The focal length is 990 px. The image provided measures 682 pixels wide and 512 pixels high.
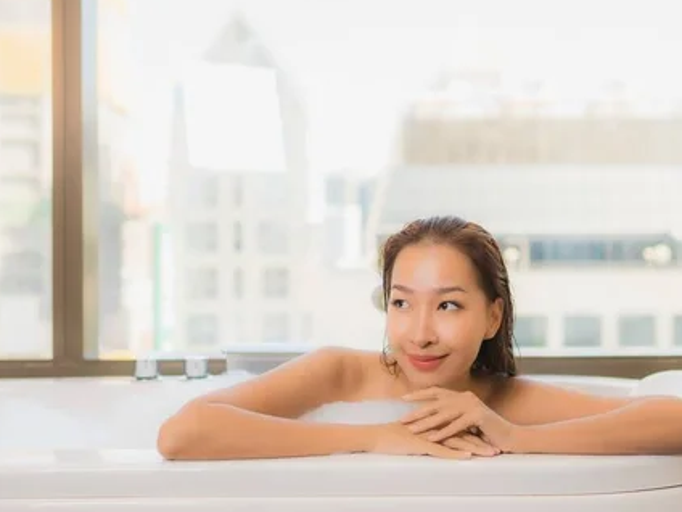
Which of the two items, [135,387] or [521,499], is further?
[135,387]

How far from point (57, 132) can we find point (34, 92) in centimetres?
16

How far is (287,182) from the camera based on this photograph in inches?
93.8

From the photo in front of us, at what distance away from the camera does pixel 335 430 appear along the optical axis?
116cm

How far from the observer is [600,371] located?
2.18 metres

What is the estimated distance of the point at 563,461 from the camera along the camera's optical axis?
1.10m

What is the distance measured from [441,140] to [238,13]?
0.57 m

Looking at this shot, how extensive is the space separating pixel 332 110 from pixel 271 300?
48 centimetres

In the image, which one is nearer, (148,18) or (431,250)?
(431,250)

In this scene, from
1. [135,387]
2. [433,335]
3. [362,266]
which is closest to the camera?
[433,335]

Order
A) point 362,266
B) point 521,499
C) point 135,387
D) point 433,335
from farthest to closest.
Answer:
point 362,266, point 135,387, point 433,335, point 521,499

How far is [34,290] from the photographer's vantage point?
235cm

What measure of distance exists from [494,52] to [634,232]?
1.78 ft

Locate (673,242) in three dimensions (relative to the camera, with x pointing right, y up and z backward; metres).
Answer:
(0.78, 0.03, -2.30)

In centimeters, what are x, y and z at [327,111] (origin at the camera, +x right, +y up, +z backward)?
(-3, 35, -238)

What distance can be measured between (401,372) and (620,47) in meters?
1.19

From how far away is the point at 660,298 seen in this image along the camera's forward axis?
7.56 feet

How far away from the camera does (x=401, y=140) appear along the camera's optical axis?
7.77ft

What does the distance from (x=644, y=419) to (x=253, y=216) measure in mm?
1407

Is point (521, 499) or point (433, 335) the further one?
point (433, 335)

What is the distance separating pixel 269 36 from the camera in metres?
2.37

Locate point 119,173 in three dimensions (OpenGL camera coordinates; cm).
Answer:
(-52, 20, -237)

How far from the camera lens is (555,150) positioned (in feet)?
7.59
